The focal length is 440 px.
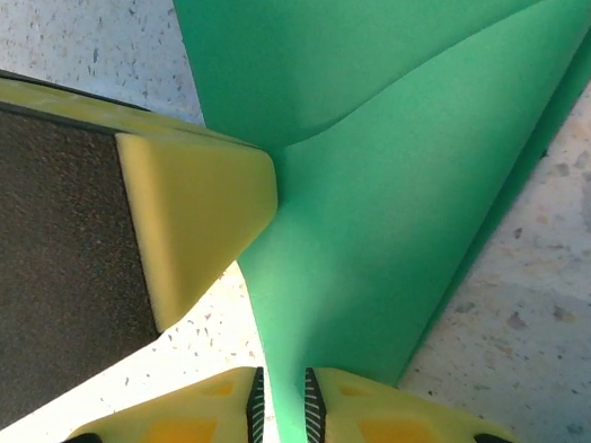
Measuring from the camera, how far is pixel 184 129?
0.092 m

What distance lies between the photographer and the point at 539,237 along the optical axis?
0.256ft

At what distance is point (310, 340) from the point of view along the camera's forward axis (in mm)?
108

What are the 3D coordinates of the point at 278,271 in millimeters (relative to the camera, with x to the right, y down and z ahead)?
(-5, 13, 113)

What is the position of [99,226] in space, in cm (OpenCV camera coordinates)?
(-3.1, 0.1, 6.8)

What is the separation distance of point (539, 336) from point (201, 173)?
0.217ft

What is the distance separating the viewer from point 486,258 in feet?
0.274

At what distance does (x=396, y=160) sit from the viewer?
0.295ft

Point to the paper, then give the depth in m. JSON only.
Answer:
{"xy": [389, 176], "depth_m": 0.091}

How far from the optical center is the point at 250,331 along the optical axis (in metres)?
0.122

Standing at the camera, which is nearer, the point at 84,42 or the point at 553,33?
the point at 553,33

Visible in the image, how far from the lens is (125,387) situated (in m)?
0.163

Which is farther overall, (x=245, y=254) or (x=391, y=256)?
(x=245, y=254)

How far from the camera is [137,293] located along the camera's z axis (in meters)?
0.073

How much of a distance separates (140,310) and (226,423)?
24 mm

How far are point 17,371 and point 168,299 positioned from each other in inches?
1.08

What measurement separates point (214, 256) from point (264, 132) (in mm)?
45
